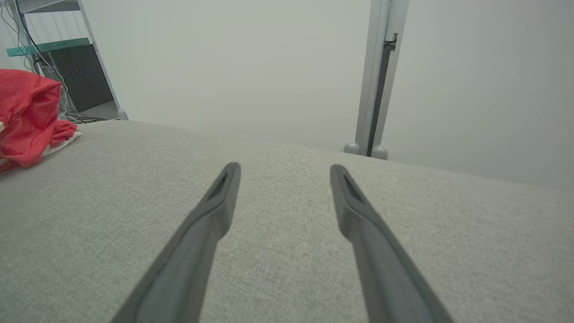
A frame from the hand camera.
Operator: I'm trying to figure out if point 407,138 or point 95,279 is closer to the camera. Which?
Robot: point 95,279
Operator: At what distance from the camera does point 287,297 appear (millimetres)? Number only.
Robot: 146
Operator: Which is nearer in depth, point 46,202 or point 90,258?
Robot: point 90,258
